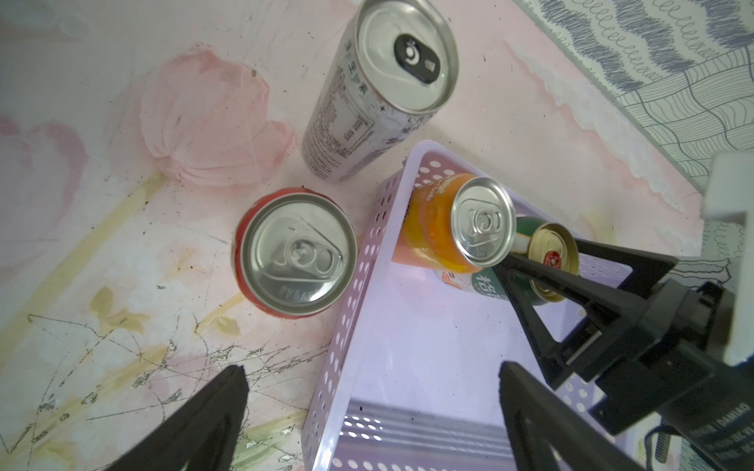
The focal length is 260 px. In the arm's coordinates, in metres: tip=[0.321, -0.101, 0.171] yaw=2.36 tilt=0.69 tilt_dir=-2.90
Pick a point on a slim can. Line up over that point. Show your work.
Slim can: at (294, 252)
Spot straight below the gripper: (304, 308)
Offset right in the picture ≈ -0.023 m
Offset up in the picture ≈ 0.043 m
Picture right, in the arm's axes = (cos(yaw), sin(yaw)) = (cos(2.36), sin(2.36)) = (-0.710, 0.704)
Picture up, in the arm's axes = (-sin(yaw), cos(yaw)) = (-0.704, -0.710)
Move = offset right * picture right + offset up * picture up = -0.023 * (-0.710, 0.704) + 0.043 * (-0.704, -0.710) = (-0.014, -0.047) m
Target = tip + move = (0.321, -0.101) + (-0.014, -0.047) = (0.307, -0.148) m
Length of the move = sqrt((-0.014)^2 + (-0.047)^2) = 0.049 m
Lined up already (within 0.02 m)? 0.049 >= 0.02, so no
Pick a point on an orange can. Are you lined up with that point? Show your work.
Orange can: at (459, 223)
Spot straight below the gripper: (304, 308)
Offset right in the picture ≈ 0.074 m
Offset up in the picture ≈ 0.061 m
Picture right, in the arm's axes = (cos(yaw), sin(yaw)) = (cos(2.36), sin(2.36)) = (-0.710, 0.704)
Picture up, in the arm's axes = (-sin(yaw), cos(yaw)) = (-0.704, -0.710)
Move = offset right * picture right + offset up * picture up = 0.074 * (-0.710, 0.704) + 0.061 * (-0.704, -0.710) = (-0.095, 0.009) m
Target = tip + move = (0.321, -0.101) + (-0.095, 0.009) = (0.226, -0.092) m
Length of the move = sqrt((-0.095)^2 + 0.009^2) = 0.095 m
Lined up (within 0.02 m)? 0.095 >= 0.02, so no
